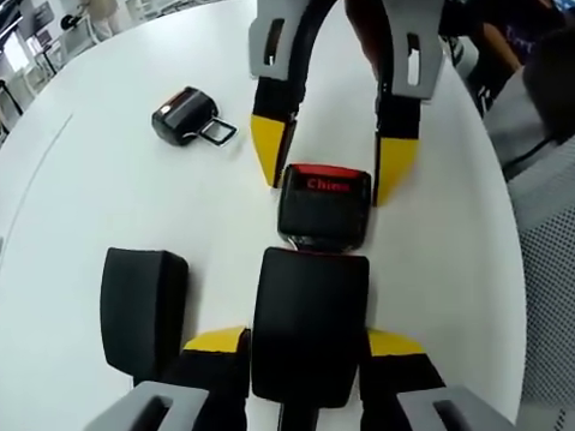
**the depth at the surface at 130,53? No need to be exact.**
36 centimeters.

**Tell me the distance from the viewpoint to the surface at 153,84. No need to be exact.**
27 centimeters.

**Distance of the surface at 424,305 from the lens? No need to be exact.**
13 centimeters.

**Who is nearer to the camera, the surface at 204,177 or the surface at 262,106?**
The surface at 262,106.

**How far apart, point to point, are the surface at 262,106 and the surface at 204,177? No need to be exact.**
8 centimeters.

